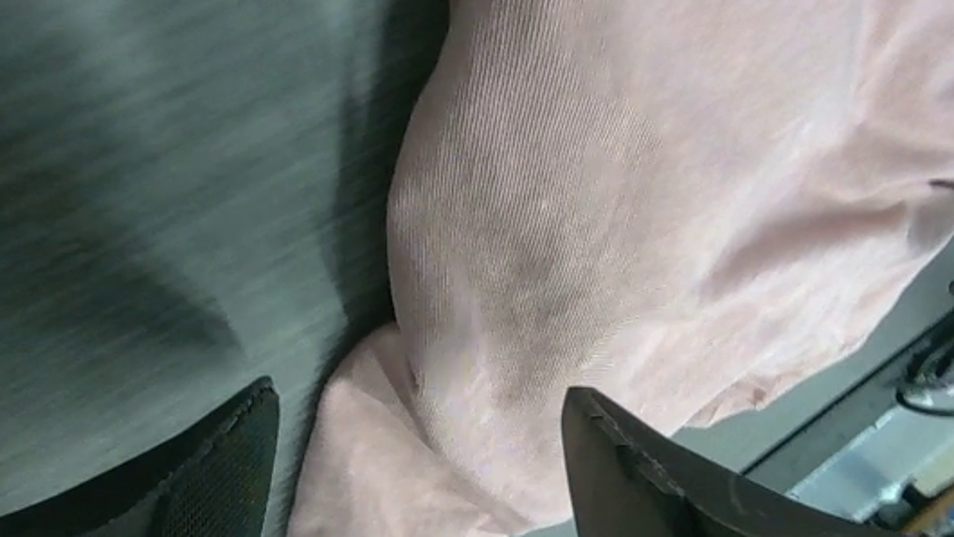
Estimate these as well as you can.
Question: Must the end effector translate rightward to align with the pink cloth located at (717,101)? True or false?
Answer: true

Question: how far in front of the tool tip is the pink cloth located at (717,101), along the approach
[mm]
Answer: 35 mm

